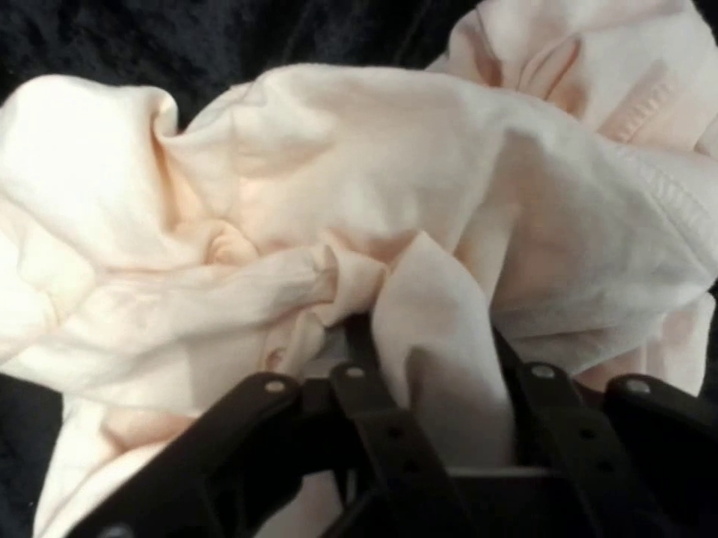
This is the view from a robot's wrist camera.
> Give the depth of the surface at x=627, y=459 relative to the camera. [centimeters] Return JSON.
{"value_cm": 9.4}
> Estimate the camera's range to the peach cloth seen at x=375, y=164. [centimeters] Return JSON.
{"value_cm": 14.3}
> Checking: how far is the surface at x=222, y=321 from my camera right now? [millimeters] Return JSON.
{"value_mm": 140}
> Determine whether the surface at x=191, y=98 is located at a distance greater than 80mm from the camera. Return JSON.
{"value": true}
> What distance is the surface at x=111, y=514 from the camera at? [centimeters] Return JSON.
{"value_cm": 8.1}
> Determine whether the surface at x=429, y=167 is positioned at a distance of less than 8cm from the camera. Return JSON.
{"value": false}
